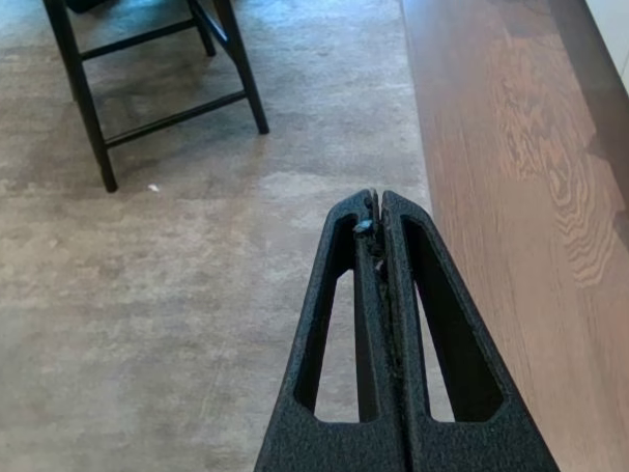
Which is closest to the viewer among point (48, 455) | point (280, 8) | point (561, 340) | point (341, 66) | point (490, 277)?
point (48, 455)

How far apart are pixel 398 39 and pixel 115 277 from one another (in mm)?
1036

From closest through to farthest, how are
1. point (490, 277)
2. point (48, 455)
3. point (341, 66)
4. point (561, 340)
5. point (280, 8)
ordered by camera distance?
point (48, 455) < point (561, 340) < point (490, 277) < point (341, 66) < point (280, 8)

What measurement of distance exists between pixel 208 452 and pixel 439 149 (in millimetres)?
893

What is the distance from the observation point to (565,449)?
1.155 metres

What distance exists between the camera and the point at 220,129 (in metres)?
1.709

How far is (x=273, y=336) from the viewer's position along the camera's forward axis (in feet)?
4.363

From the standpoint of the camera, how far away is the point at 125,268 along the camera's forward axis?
4.776 ft

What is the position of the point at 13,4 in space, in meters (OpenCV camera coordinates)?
(-0.956, -0.730, 2.102)

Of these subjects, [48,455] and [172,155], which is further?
[172,155]

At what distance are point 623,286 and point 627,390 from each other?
0.237 metres

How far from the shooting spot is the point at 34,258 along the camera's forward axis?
148.6cm

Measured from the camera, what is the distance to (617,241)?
4.686 feet

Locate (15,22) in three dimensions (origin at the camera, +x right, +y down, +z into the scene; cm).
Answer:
(-92.9, -65.7, 204.7)

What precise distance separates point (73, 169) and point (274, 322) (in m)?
0.690

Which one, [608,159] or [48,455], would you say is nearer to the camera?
[48,455]

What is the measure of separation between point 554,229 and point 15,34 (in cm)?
165.2

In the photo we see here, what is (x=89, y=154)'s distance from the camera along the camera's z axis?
66.05 inches

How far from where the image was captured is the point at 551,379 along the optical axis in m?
1.239

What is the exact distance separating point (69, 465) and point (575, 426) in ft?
3.018

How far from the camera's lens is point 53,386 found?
1288 millimetres

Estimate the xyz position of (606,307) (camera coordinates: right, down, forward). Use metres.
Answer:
(0.587, 0.146, 1.329)

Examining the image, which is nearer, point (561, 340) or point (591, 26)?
point (561, 340)
